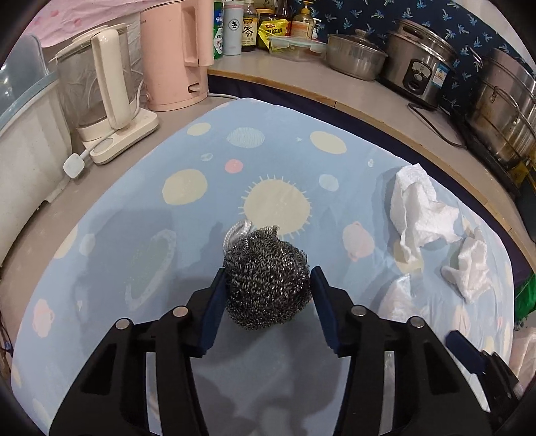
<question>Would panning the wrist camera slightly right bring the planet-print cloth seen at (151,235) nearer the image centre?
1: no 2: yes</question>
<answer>1</answer>
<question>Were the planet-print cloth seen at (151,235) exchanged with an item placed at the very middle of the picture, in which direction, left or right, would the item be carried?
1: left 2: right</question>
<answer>1</answer>
